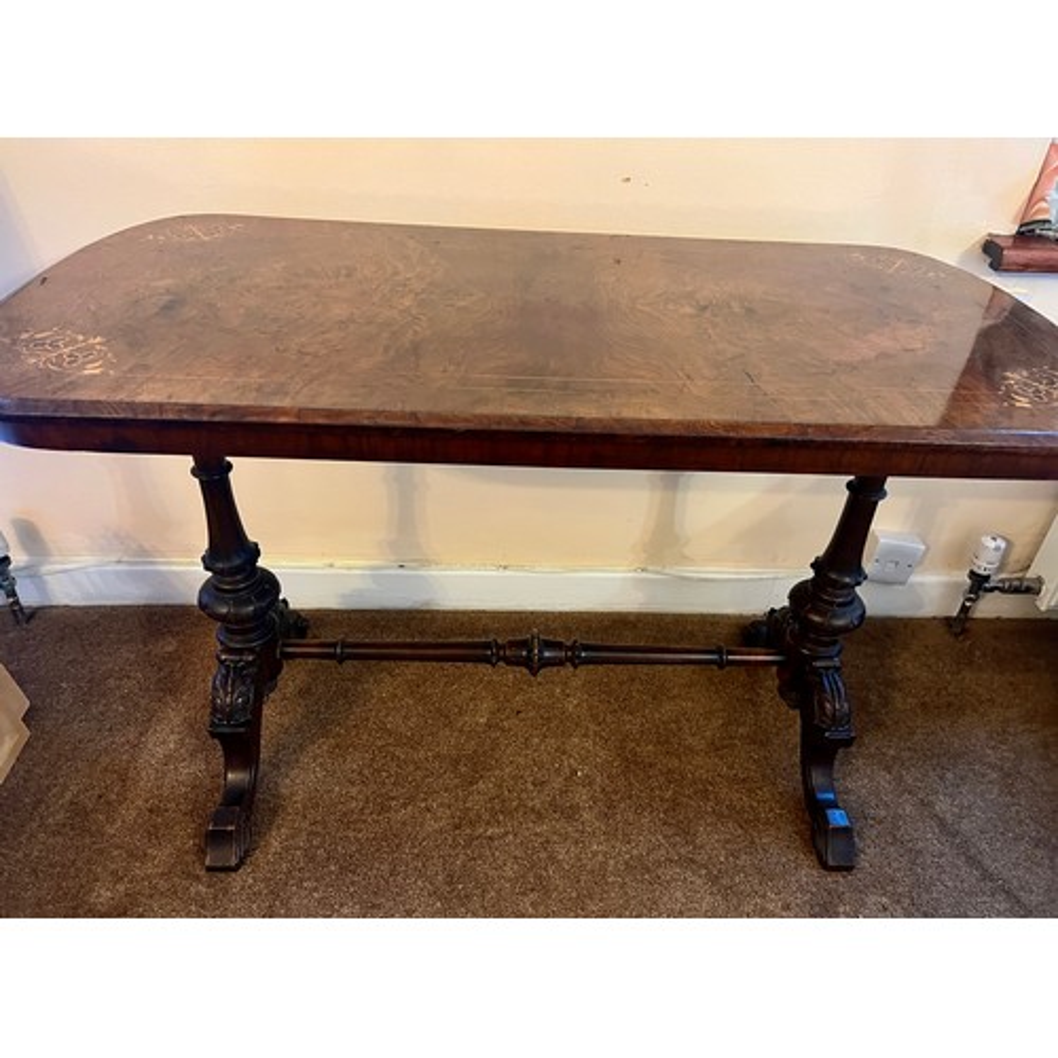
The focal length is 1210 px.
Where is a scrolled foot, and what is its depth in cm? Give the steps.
Pixel: (826, 798)
Edges: (809, 722), (836, 868)
Span in the image = sqrt((836 - 809)**2 + (868 - 722)**2) = 148 px
Actual span ~ 20.9 cm
Distance from the camera = focal length * actual span / span in the image = 1210 * 20.9 / 148 = 170.9 cm
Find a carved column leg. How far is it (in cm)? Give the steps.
Pixel: (235, 657)
Edges: (227, 462), (235, 864)
Span in the image = sqrt((235 - 227)**2 + (864 - 462)**2) = 402 px
Actual span ~ 55.4 cm
Distance from the camera = focal length * actual span / span in the image = 1210 * 55.4 / 402 = 166.8 cm
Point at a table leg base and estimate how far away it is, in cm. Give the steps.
Pixel: (227, 836)
Edges: (219, 868), (235, 805)
Span in the image = sqrt((235 - 219)**2 + (868 - 805)**2) = 65 px
Actual span ~ 8.9 cm
Distance from the camera = focal length * actual span / span in the image = 1210 * 8.9 / 65 = 165.7 cm
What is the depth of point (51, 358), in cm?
128.3
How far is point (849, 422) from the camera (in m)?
1.246
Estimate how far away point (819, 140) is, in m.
1.637
